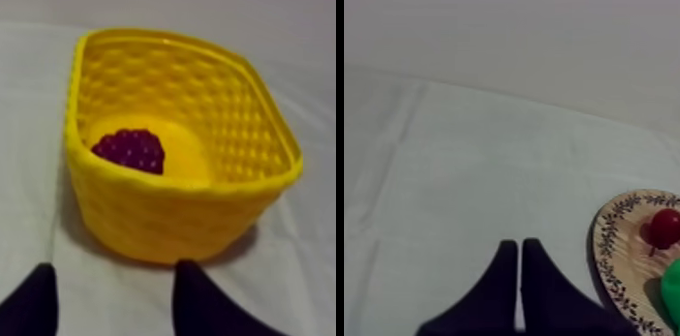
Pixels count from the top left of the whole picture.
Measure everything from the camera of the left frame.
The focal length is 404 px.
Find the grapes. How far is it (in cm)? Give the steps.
Location: (130, 150)
Opposite edges: (100, 138), (163, 155)
Span in pixels = √((163 - 100)² + (155 - 138)²) = 65 px
Actual span ≈ 5.9 cm
Distance = focal length × actual span / span in pixels = 404 × 5.9 / 65 = 36.7 cm
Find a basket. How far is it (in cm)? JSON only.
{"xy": [166, 219], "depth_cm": 27.2}
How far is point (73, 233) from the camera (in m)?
0.331
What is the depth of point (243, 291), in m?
0.323
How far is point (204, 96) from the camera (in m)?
0.434
